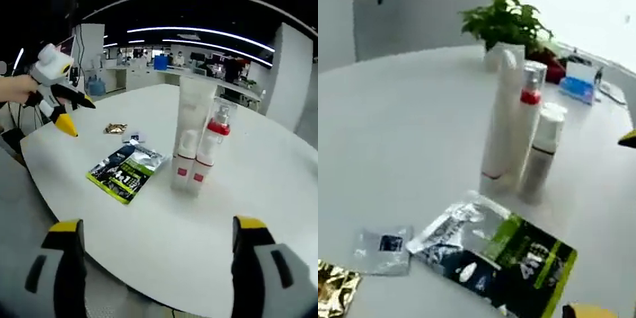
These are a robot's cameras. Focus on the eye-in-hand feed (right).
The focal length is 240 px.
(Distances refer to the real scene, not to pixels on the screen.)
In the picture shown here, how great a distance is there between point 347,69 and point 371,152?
739 millimetres

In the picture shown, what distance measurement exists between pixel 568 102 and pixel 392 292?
30.39 inches

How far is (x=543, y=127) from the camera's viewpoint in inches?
10.10

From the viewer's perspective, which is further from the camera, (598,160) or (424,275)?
(598,160)

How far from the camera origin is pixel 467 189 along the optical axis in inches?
12.32

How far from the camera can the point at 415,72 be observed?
810mm

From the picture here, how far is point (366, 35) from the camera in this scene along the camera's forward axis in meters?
2.693

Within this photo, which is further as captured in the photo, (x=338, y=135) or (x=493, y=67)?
(x=493, y=67)

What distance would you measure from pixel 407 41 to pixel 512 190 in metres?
2.878

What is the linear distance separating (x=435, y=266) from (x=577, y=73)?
0.857 m

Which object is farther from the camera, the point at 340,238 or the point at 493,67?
the point at 493,67

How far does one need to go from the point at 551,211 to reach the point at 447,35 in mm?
2614

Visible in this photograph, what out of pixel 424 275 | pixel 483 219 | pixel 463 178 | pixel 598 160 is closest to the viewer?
pixel 424 275

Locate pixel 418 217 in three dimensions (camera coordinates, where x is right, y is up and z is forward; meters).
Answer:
(-0.066, -0.066, 0.261)

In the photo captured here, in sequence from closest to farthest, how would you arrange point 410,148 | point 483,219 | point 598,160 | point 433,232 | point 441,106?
point 433,232 → point 483,219 → point 410,148 → point 598,160 → point 441,106

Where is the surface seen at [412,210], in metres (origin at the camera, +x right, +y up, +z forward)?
(-0.076, -0.060, 0.268)

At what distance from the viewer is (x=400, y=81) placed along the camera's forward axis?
0.699 m

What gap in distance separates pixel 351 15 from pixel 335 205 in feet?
9.223

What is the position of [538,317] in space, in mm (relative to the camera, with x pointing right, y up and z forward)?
(64, -139, 180)

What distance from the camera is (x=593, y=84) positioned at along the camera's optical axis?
2.600ft

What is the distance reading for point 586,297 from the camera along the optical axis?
204 mm

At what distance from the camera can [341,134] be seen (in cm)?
39.7

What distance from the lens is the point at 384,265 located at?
0.201 metres
